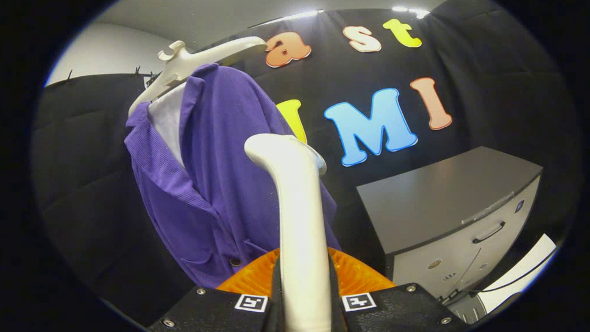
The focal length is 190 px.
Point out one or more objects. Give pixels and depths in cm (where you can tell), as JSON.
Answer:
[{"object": "garment steamer", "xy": [298, 229], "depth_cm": 11.2}, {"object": "cream hanger", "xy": [194, 61]}, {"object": "grey cabinet", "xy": [448, 211], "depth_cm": 27.7}, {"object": "white shirt", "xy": [168, 119], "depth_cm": 30.5}, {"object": "orange ribbed disc", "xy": [356, 275], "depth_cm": 8.5}, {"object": "purple jacket", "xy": [217, 183], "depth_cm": 27.4}]

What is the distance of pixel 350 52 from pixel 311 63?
8.00 inches

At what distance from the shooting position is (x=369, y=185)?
539mm

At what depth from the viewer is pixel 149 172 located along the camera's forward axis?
0.265 meters

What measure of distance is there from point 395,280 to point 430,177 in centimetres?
32.6

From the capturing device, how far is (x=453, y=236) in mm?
232

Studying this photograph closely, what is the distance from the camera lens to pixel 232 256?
0.945 feet

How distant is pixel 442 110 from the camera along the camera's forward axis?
67.8 centimetres

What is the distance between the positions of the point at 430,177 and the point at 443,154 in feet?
1.480

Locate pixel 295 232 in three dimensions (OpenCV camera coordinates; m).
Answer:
(0.000, 0.047, 0.112)

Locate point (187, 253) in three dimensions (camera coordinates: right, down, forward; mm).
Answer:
(-237, 216, 322)

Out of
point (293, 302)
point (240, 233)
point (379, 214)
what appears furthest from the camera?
point (379, 214)

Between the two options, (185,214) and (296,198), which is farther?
(185,214)

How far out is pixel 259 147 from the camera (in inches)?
6.44

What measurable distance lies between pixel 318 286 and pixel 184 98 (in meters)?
0.336

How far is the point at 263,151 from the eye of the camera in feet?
0.521

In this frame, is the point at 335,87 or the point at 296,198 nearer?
the point at 296,198

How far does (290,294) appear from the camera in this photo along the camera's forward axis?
0.081m
